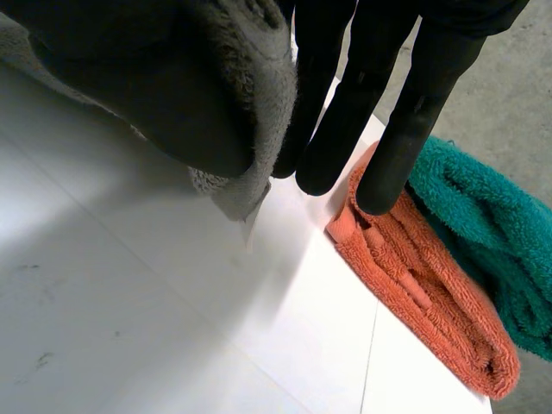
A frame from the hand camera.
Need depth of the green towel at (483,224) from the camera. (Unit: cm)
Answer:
I'd estimate 20.5 centimeters.
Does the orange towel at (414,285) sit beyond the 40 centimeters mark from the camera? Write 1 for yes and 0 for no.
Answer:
0
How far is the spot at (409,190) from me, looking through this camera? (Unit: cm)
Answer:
That's 24.8 centimeters.
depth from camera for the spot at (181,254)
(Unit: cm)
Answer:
I'd estimate 17.1 centimeters.
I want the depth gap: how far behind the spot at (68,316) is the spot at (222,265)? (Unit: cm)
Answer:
Estimated 6.0 centimeters.
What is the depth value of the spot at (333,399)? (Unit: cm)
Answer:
Estimated at 17.5 centimeters.
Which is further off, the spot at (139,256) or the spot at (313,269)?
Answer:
I think the spot at (313,269).
